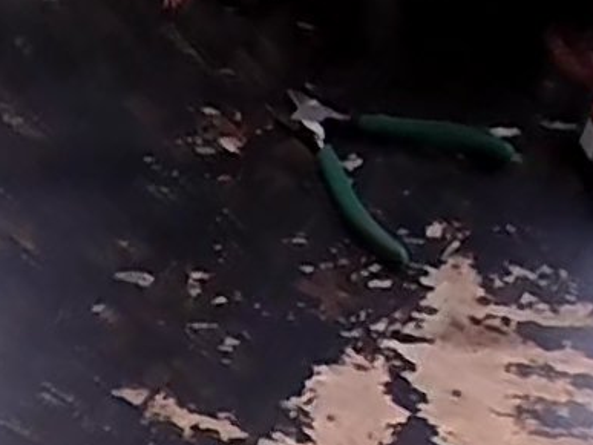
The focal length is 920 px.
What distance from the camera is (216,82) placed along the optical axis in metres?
0.61

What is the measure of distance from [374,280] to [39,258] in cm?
18.4

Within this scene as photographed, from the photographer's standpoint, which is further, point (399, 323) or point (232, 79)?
point (232, 79)

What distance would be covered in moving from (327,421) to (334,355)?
40 millimetres

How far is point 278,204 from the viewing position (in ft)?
1.78

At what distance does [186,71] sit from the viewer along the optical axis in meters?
0.63

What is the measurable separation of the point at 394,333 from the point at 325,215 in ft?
0.29

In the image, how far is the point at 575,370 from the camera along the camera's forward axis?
47.7 centimetres

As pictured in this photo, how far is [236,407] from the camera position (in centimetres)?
44.1

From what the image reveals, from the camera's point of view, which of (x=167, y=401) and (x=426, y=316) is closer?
(x=167, y=401)

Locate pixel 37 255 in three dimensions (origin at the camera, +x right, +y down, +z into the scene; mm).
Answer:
(-141, 18, 500)

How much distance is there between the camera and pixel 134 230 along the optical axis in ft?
1.69

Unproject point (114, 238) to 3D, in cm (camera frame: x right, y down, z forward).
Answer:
(-10.1, 0.9, 51.0)

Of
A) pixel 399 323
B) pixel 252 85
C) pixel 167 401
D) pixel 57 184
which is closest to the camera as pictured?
pixel 167 401

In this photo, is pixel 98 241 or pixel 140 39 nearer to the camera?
pixel 98 241

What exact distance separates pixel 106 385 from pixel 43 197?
13.7 centimetres

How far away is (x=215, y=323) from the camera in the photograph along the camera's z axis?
47.5 cm

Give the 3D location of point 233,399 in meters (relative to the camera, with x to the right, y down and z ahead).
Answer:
(-0.031, 0.086, 0.444)

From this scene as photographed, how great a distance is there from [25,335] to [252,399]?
0.390ft

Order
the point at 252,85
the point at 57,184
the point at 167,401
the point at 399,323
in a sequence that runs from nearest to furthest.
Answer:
the point at 167,401 < the point at 399,323 < the point at 57,184 < the point at 252,85

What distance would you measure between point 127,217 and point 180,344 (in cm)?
9.5

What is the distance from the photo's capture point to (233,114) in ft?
1.94

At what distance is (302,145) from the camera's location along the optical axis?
57.8 cm
